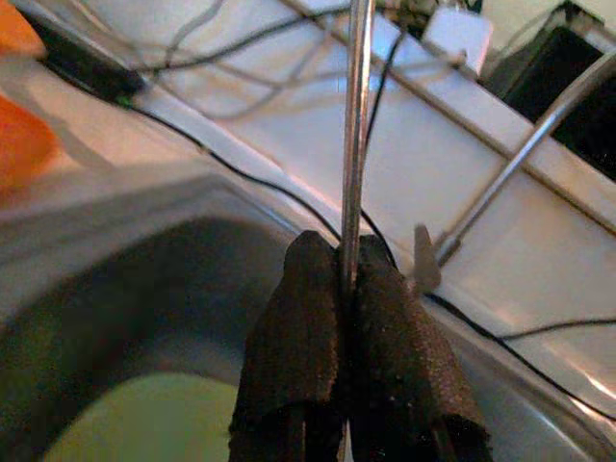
distance from camera to pixel column 169, row 49 (inches):
18.3
measured distance pixel column 169, row 49 to pixel column 434, row 61 (inches):
12.3
Euclidean pixel column 98, row 221–pixel column 535, row 443 (inches):
18.3
foreground pick, pixel column 535, row 443 vs pixel column 141, row 87:
pixel column 535, row 443
pixel column 98, row 221 observed depth (inches):
8.6
